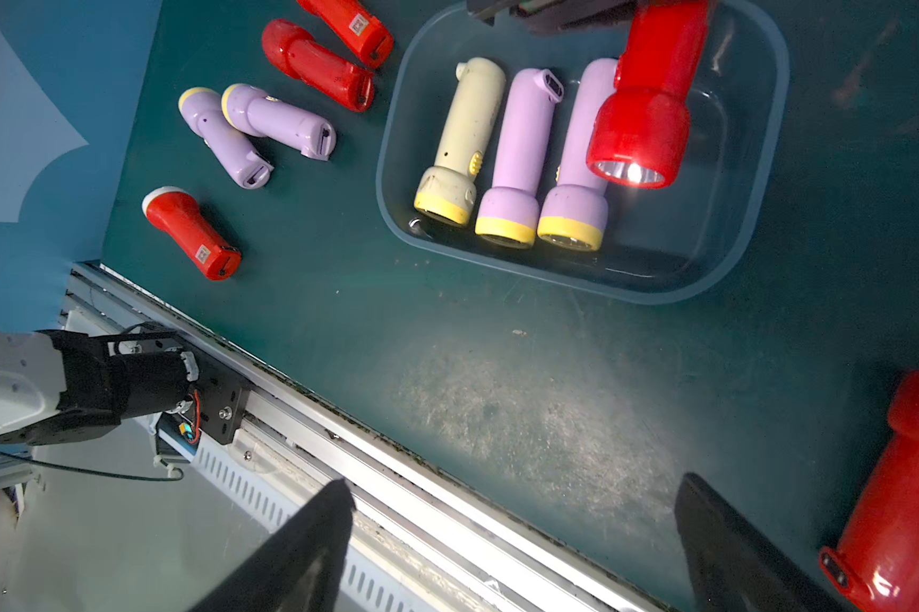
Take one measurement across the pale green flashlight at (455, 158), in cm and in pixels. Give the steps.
Actual size ≈ 12.4 cm
Edges: (439, 219), (482, 57)
Size in the image = √((482 − 439)² + (219 − 57)²) = 168 px
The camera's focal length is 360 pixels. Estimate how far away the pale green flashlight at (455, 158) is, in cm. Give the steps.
Distance = focal length × actual size / size in the image = 360 × 12.4 / 168 = 26.6 cm
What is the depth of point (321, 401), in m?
0.354
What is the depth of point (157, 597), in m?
0.418
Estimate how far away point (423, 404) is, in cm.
31.7
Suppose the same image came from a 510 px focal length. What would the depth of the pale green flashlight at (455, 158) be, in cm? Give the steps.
Distance = focal length × actual size / size in the image = 510 × 12.4 / 168 = 37.6 cm
